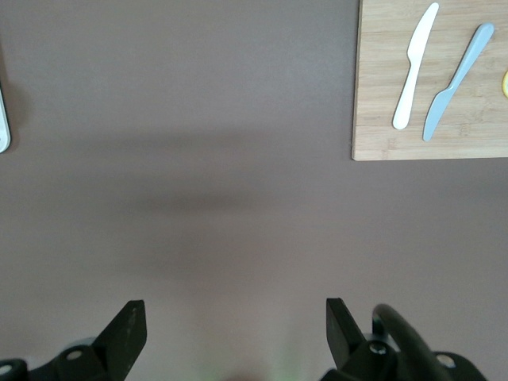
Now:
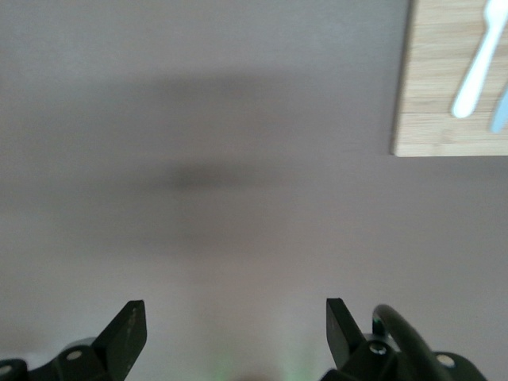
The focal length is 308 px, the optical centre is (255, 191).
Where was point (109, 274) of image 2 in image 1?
[112, 272]
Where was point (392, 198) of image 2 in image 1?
[355, 196]
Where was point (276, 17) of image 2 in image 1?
[258, 55]
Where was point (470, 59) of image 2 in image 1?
[401, 86]
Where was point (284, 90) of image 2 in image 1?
[265, 110]
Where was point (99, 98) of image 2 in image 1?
[117, 116]
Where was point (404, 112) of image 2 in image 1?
[358, 125]
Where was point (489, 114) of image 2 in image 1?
[421, 127]
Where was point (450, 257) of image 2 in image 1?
[407, 248]
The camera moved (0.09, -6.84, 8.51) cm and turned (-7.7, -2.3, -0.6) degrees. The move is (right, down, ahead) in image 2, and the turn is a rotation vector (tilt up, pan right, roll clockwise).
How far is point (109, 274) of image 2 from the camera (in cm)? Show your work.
Match in image 1: (112, 272)
Lens distortion: small
Corrected for the turn = (112, 272) rotated by (7.7, 2.3, 0.6) degrees = (130, 227)
Shift in y = 227 − 274 = -47 px
Pixels from centre = 227 − 191 = 36 px
Depth = (focal length × move down − pixels from centre × move ahead) ÷ shift = (308 × (-6.84) − 36 × 8.51) ÷ (-47) = (-2106.72 − 306.36) ÷ (-47) = -2413.08 ÷ (-47) = 51.3 cm
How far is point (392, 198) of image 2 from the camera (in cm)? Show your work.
Match in image 1: (355, 196)
Lens distortion: small
Corrected for the turn = (355, 196) rotated by (7.7, 2.3, 0.6) degrees = (370, 155)
Shift in y = 155 − 198 = -43 px
Pixels from centre = 155 − 191 = -36 px
Depth = (focal length × move down − pixels from centre × move ahead) ÷ shift = (308 × (-6.84) − (-36) × 8.51) ÷ (-43) = (-2106.72 − (-306.36)) ÷ (-43) = -1800.36 ÷ (-43) = 41.9 cm
